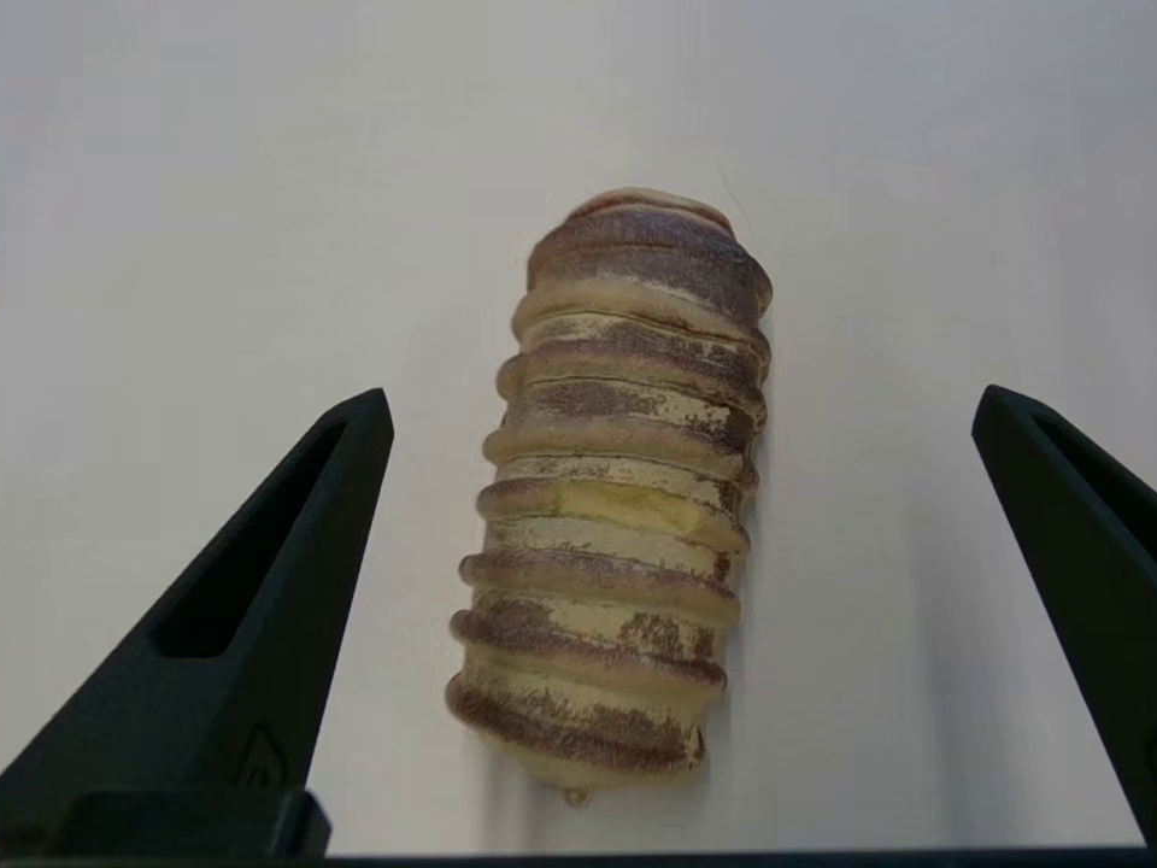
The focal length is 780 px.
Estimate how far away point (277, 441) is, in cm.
22.0
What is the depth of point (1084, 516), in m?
0.093
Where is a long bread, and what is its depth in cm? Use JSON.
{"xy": [611, 505], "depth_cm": 16.7}
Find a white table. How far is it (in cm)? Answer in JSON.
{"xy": [92, 240], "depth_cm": 24.5}
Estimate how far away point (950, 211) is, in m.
0.248
